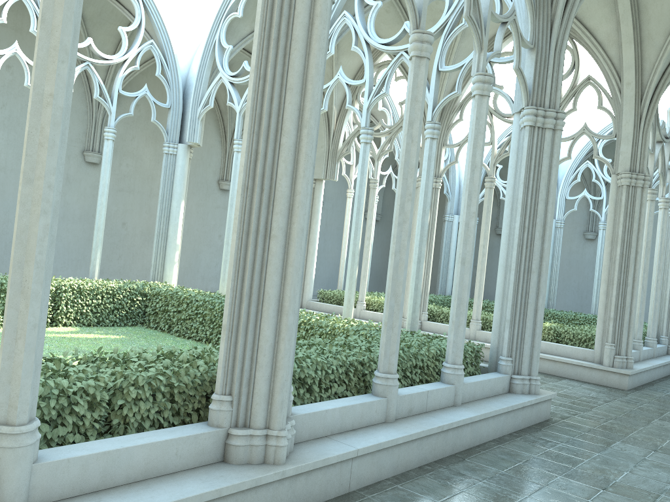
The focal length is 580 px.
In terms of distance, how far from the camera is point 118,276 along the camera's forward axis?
55.5 ft

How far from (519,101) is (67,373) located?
254 inches

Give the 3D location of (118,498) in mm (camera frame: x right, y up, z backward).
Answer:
(-1213, -1385, -3246)

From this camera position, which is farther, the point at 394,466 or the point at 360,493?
the point at 394,466

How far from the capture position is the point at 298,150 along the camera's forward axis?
411cm

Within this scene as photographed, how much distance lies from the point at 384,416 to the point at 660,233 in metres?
10.9

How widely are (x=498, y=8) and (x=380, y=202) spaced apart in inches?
693

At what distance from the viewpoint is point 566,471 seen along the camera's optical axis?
566 centimetres

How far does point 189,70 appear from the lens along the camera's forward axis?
1381cm

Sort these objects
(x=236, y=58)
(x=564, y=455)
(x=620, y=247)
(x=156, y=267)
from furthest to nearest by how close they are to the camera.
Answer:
(x=236, y=58) → (x=156, y=267) → (x=620, y=247) → (x=564, y=455)

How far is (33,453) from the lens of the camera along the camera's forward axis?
3.02 m

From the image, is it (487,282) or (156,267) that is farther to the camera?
(487,282)

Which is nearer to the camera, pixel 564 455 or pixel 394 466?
pixel 394 466

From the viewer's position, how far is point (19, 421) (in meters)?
2.96

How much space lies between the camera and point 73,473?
126 inches

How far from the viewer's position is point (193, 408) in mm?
4422

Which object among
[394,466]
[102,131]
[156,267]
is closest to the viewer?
[394,466]

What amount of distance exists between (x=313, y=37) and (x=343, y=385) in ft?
10.5

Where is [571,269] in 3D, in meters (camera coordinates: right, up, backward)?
(9.87, -0.78, -24.21)

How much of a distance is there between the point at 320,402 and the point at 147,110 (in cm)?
1451

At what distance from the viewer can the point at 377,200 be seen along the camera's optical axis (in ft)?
62.2

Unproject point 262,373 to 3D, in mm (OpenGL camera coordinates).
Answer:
(-504, -855, -4044)

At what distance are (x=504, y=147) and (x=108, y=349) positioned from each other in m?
9.23
